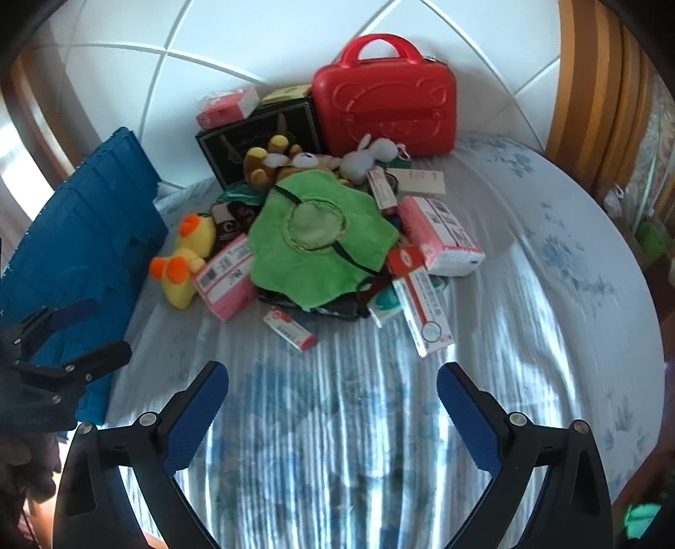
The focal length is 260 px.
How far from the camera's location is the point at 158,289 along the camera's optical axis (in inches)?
16.28

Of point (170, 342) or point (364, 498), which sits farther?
point (170, 342)

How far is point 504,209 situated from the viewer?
37.9 cm

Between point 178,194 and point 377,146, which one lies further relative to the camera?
point 178,194

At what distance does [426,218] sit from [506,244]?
162mm

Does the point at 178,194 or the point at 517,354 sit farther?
the point at 178,194

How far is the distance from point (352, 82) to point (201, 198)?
1.471 ft

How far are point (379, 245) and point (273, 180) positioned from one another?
21.4 cm

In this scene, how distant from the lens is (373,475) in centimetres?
23.1

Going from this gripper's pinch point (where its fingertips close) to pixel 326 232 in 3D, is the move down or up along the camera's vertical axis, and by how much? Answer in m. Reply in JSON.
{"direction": "up", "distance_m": 0.109}

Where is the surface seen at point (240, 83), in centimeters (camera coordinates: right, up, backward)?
(-22.3, 46.8, -41.5)

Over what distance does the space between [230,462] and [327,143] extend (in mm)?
566

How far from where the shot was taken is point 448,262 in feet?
0.970

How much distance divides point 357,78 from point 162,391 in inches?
24.10

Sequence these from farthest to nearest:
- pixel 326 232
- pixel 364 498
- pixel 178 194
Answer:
pixel 178 194 > pixel 326 232 > pixel 364 498

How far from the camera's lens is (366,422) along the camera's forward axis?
26.6 cm

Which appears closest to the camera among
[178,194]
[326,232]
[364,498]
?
[364,498]

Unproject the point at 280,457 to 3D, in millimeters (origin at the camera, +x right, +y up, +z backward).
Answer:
(-70, -207, -258)

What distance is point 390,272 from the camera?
0.314 m

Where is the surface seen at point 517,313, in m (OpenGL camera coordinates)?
(0.243, -0.034, -0.282)

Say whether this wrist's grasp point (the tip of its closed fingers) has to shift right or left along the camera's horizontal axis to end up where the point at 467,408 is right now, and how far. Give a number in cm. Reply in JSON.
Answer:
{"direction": "right", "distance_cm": 4.8}

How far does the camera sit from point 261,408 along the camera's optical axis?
292mm

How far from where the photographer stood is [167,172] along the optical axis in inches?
22.56

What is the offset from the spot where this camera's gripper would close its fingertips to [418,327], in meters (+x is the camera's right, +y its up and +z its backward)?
(0.093, -0.009, -0.157)

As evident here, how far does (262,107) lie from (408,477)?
2.142 feet

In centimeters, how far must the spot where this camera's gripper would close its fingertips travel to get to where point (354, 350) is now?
18.8

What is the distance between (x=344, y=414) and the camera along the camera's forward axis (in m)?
0.275
